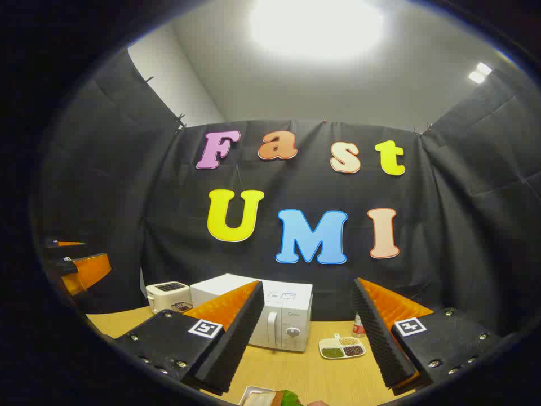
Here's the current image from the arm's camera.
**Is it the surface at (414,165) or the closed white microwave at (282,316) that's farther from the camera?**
The surface at (414,165)

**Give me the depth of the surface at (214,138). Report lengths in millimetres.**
Around 1093 mm

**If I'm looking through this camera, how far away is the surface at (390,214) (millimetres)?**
Around 773 mm

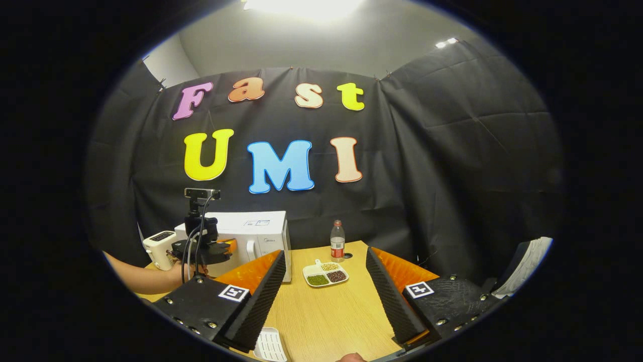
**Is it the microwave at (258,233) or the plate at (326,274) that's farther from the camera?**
The plate

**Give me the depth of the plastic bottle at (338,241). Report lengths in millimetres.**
Around 633 mm

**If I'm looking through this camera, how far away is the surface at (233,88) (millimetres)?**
Around 715 mm

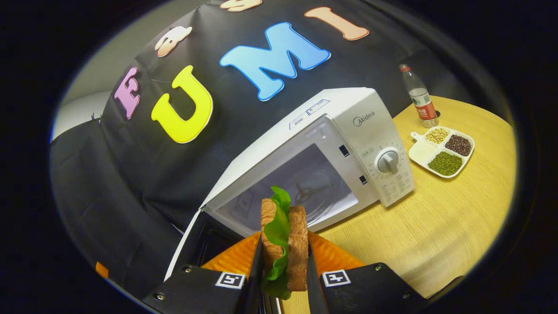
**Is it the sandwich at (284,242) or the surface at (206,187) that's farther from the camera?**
The surface at (206,187)

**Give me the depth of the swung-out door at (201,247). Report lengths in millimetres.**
Around 202 mm

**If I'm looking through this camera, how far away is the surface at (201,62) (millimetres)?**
Around 461 mm

